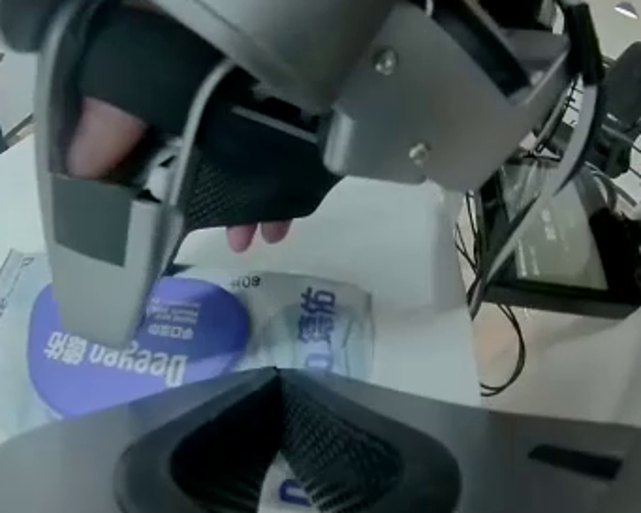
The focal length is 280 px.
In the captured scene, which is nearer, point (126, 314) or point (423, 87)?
point (423, 87)

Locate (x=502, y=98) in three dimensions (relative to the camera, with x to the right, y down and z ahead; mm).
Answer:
(54, -44, 69)

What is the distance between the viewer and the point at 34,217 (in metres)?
0.178

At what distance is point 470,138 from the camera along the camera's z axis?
0.249 ft

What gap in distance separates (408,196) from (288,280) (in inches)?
5.23

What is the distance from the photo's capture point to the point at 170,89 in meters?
0.057

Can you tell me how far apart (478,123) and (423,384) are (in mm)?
112

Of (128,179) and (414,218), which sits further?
(414,218)

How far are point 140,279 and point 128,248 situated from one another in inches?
0.46

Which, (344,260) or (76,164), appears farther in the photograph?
(344,260)

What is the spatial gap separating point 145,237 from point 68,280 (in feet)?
0.120

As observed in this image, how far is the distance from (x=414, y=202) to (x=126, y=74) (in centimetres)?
21.0

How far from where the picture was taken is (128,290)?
0.262 feet

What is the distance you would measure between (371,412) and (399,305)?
0.101m

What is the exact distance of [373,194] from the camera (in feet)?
0.736

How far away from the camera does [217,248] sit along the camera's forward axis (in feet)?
0.572

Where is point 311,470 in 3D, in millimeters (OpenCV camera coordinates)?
(-1, 62, 72)

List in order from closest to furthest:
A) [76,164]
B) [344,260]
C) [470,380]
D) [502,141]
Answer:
[76,164]
[502,141]
[470,380]
[344,260]

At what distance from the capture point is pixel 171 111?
6.0 centimetres

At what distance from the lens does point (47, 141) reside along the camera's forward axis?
0.168ft

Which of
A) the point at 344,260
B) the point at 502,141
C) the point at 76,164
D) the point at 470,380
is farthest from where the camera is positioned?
the point at 344,260

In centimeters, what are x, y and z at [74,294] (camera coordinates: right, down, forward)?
(-8.5, 1.5, 7.6)

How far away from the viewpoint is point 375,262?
0.177 metres
